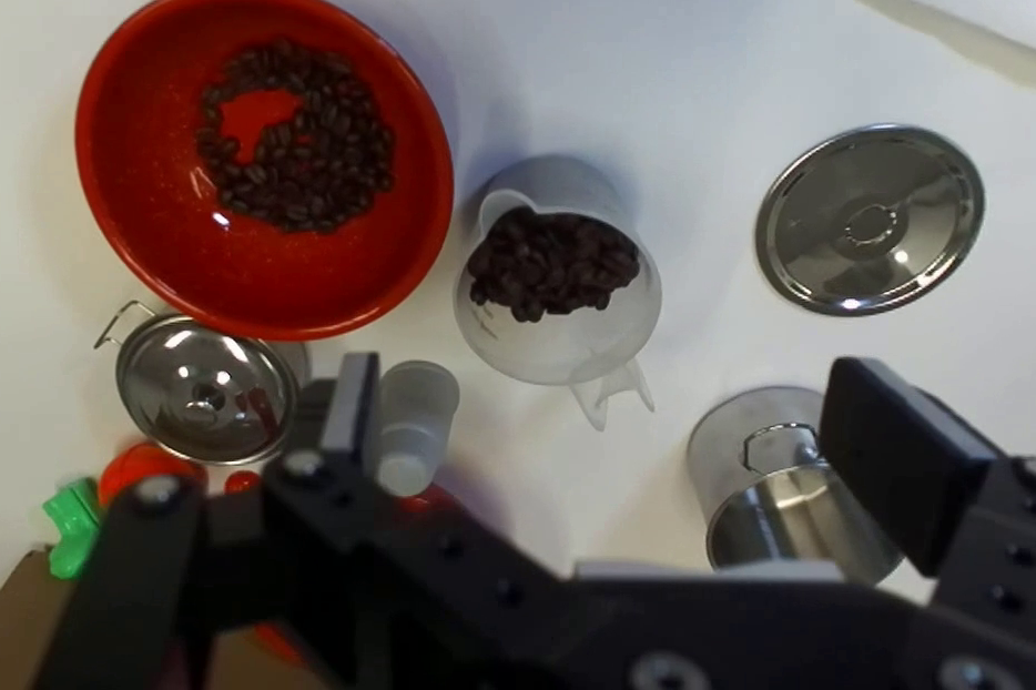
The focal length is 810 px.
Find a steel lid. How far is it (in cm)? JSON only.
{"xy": [871, 211], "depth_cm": 37.7}
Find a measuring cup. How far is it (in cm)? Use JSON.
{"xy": [575, 349], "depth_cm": 35.8}
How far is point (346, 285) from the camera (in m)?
0.384
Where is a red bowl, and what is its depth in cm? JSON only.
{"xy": [274, 286], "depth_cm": 39.6}
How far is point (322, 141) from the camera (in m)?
0.380
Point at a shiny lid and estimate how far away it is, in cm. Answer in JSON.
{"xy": [205, 381], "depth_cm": 41.5}
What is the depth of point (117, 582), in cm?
9.2
